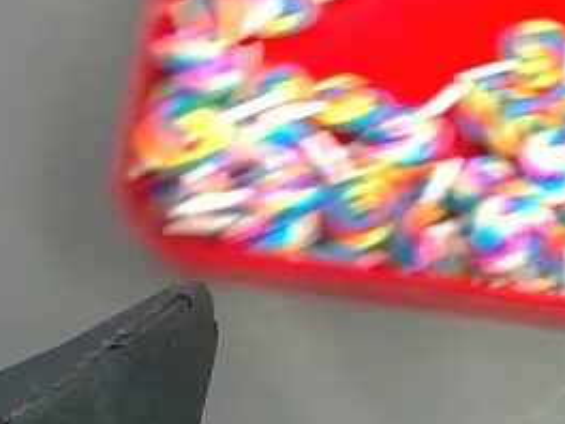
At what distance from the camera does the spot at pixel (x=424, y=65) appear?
11.4 in.
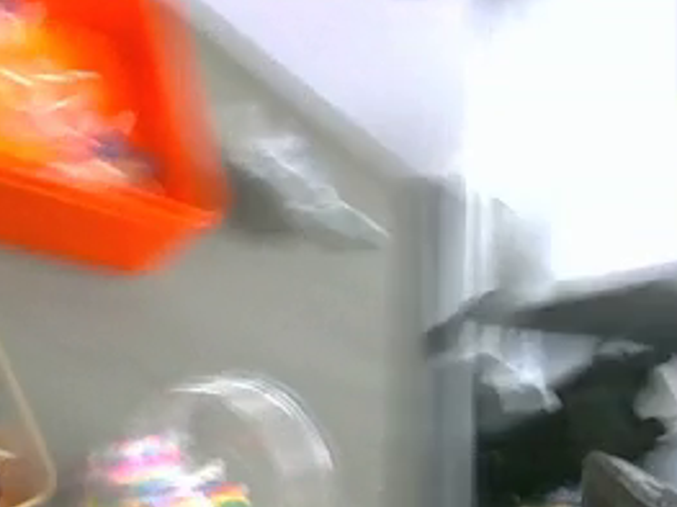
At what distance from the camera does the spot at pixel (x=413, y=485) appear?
25.0 in.
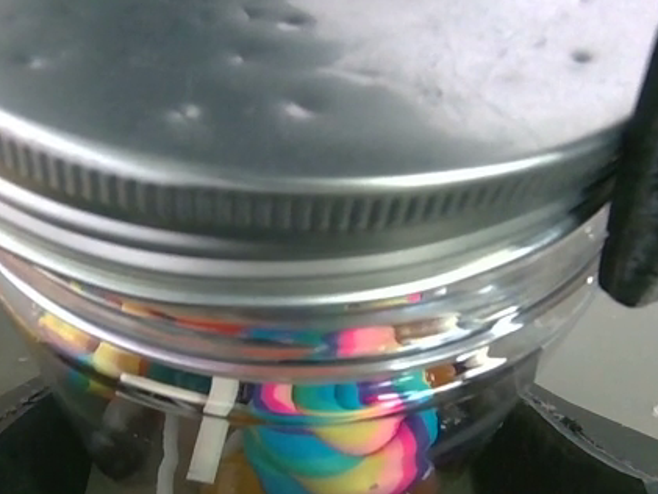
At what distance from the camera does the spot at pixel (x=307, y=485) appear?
2.8 in.
